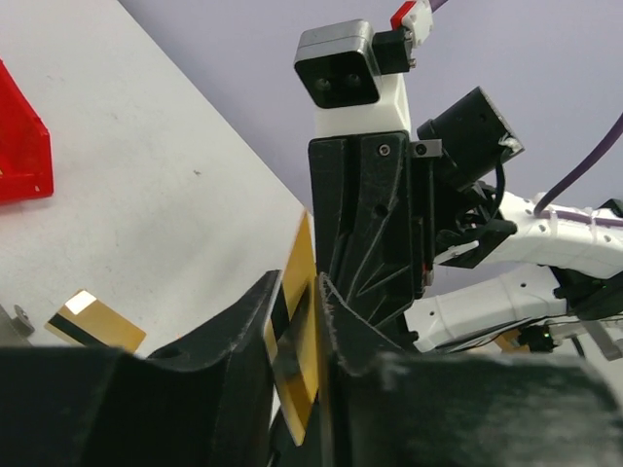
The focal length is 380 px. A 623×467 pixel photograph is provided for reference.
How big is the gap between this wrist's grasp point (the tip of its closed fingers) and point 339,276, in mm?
50

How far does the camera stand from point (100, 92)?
0.569m

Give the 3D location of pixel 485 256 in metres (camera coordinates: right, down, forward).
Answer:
(0.153, 0.016, 0.331)

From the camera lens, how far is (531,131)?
25.70 inches

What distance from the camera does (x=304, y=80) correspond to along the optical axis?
0.213 m

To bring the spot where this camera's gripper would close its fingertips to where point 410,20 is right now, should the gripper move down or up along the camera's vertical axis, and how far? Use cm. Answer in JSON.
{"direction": "up", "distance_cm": 13.2}

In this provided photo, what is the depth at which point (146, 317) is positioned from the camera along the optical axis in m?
0.437

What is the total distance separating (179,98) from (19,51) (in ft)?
0.799

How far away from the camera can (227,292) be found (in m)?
0.540

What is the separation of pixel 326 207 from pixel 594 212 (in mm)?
328

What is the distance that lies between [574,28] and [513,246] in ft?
1.464

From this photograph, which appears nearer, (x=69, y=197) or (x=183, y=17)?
(x=69, y=197)

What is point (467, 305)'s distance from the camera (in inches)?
19.56

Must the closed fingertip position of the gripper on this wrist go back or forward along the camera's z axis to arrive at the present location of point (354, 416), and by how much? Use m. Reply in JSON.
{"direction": "back", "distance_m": 0.110}

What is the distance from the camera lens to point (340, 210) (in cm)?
21.0

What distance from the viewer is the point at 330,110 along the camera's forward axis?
9.03 inches

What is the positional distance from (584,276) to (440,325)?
0.570ft

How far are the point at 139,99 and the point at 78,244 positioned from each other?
307mm

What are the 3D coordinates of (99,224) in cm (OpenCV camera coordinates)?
(-25.2, -1.6, 45.7)

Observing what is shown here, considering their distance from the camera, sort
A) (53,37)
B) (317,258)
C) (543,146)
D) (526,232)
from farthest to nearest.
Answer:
(543,146) > (53,37) > (526,232) > (317,258)

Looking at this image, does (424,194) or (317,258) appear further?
(424,194)

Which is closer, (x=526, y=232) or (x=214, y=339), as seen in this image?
(x=214, y=339)

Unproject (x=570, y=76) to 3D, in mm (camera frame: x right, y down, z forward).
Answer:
(416, -257, 602)

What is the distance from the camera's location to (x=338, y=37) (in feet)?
0.651

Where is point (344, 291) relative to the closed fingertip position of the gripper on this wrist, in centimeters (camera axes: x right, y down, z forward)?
(2.2, 0.9, 4.0)

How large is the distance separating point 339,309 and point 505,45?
67.1 cm

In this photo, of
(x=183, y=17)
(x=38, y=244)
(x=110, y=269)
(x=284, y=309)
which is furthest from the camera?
(x=183, y=17)
